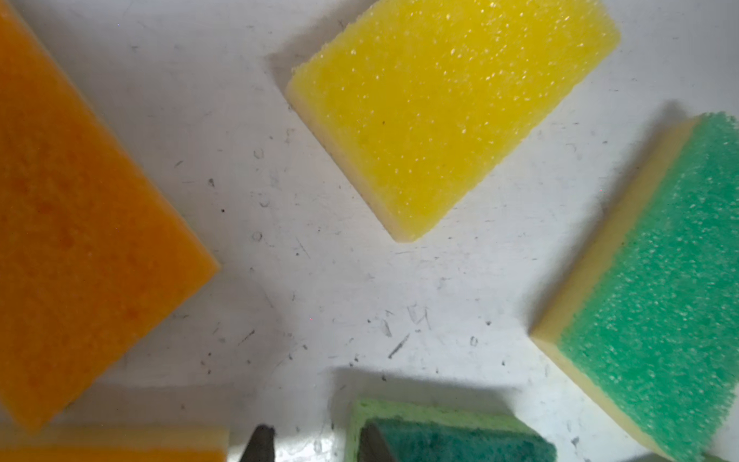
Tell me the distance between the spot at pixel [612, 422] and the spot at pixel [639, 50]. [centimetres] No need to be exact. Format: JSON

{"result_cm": 15}

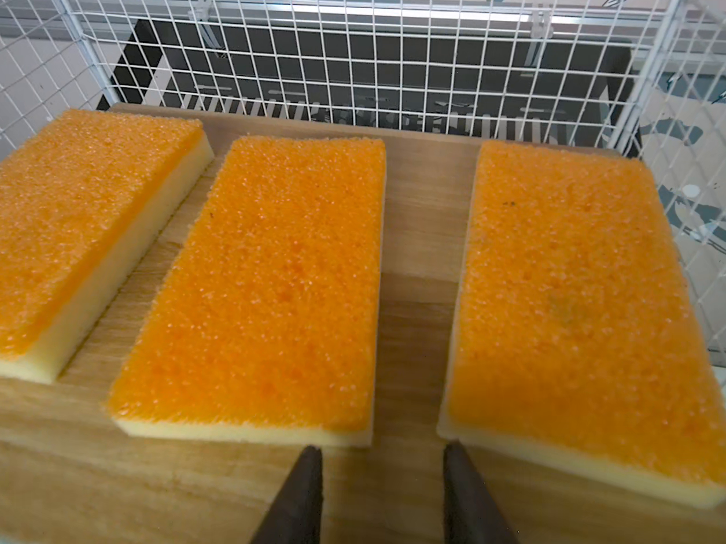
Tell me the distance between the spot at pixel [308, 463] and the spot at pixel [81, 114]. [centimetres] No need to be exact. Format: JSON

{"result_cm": 20}

